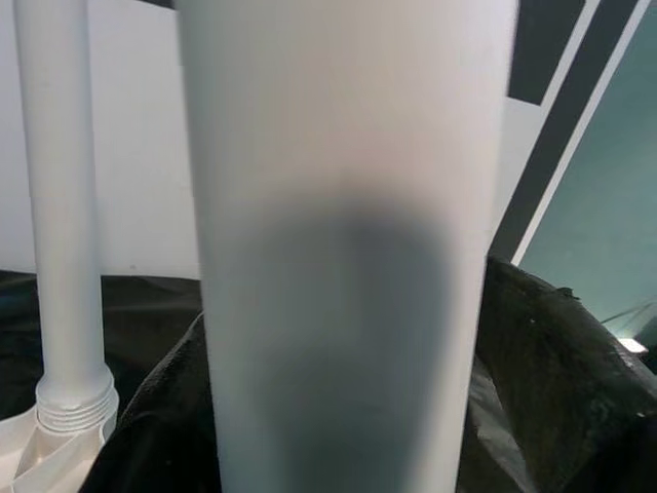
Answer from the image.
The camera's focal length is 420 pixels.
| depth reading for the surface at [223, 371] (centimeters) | 6.1 |
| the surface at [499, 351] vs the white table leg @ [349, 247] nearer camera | white table leg @ [349, 247] |
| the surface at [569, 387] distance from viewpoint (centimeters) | 6.1 |
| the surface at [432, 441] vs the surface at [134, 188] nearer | surface at [432, 441] |
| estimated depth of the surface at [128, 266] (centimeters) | 49.6 |
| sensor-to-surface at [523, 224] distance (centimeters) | 57.3 |
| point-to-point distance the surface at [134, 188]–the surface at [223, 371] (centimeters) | 46.0 |
